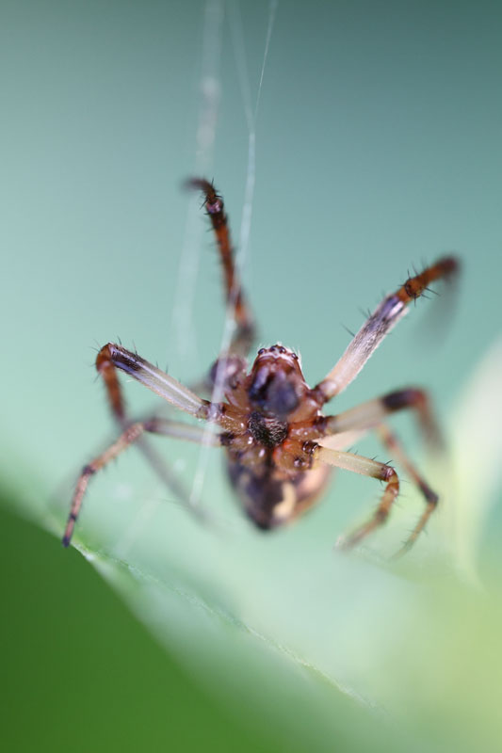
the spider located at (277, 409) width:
1.5 cm
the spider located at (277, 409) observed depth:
5.2 cm
